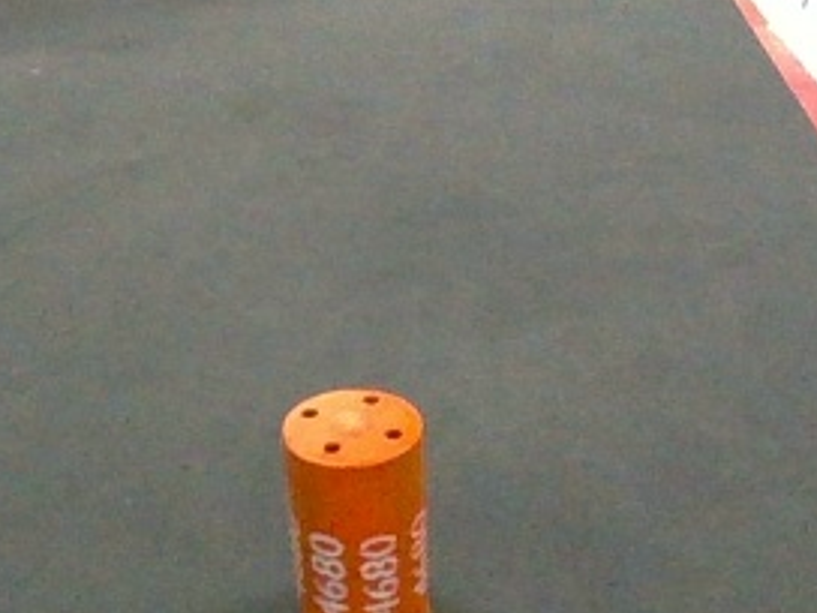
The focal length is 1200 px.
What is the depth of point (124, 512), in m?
0.464
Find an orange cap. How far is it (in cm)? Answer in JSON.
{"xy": [355, 440], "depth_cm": 36.8}
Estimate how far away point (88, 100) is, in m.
0.952
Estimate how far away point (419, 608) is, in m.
0.400
